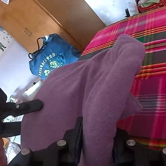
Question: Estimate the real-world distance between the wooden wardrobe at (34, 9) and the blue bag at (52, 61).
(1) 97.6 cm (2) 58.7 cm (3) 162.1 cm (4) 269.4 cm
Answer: (2)

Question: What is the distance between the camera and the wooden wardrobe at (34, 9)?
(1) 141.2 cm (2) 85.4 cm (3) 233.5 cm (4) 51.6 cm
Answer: (2)

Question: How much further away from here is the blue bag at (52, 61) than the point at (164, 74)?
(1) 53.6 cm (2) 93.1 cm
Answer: (1)

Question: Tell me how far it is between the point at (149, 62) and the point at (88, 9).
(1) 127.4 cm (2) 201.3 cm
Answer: (1)

